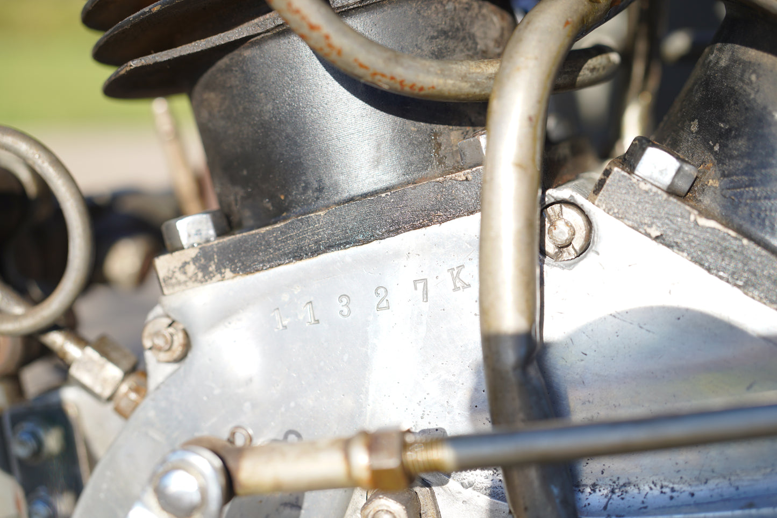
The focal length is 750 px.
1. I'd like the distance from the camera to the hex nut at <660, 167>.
About 188 mm.
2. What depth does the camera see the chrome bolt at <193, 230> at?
224 mm from the camera.
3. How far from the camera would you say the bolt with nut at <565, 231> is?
Maybe 191 mm.
